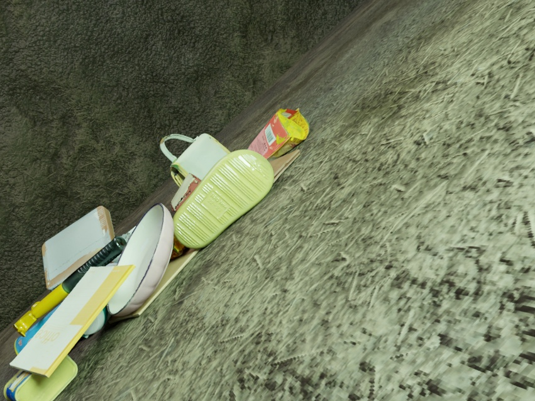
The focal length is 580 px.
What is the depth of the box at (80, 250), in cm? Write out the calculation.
Opposite edges: (43, 270), (110, 214)
Actual size ≈ 18.6 cm
Size in the image = √((110 - 43)² + (270 - 214)²) = 87 px
Depth = focal length · actual size / size in the image = 580 · 18.6 / 87 = 124.0 cm
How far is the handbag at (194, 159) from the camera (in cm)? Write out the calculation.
Opposite edges: (161, 151), (230, 151)
Actual size ≈ 16.6 cm
Size in the image = 230 - 161 = 69 px
Depth = focal length · actual size / size in the image = 580 · 16.6 / 69 = 139.5 cm
